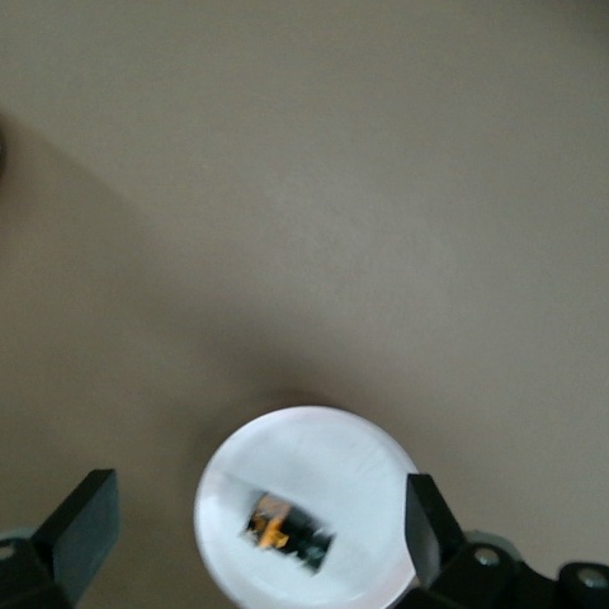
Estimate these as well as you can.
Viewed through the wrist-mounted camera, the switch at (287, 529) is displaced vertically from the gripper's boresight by 14 cm down.
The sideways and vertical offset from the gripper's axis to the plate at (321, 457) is 3 cm right and 9 cm down.
